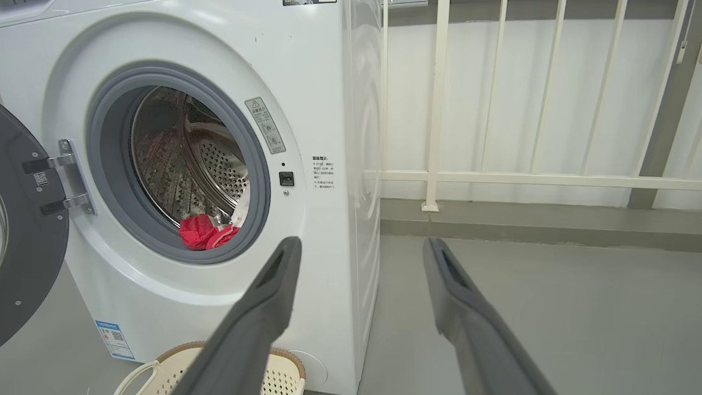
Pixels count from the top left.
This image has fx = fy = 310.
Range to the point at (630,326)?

I'd estimate 0.760 m.

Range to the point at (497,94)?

I'd estimate 1.299 m.

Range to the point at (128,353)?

I'd estimate 0.676 m.

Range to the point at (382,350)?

I'd estimate 0.727 m.

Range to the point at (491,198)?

I'd estimate 1.480 m.

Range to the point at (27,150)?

I'd estimate 0.478 m.

